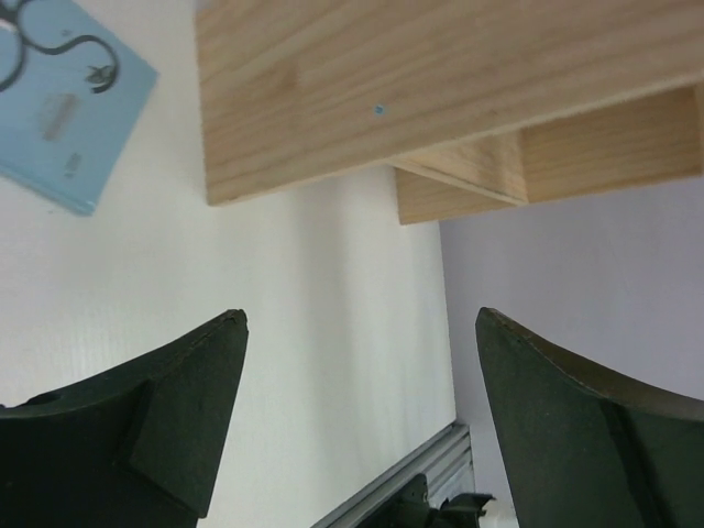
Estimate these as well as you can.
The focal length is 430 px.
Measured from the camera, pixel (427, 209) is 71.9 cm away.
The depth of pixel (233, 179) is 40.8 cm.
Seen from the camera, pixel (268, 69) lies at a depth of 37.9 cm.
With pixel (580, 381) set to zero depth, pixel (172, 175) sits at 31.7 cm.
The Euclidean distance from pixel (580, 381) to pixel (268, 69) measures 37.5 cm.
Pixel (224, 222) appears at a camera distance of 44.4 cm.
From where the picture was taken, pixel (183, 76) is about 41.9 cm away.
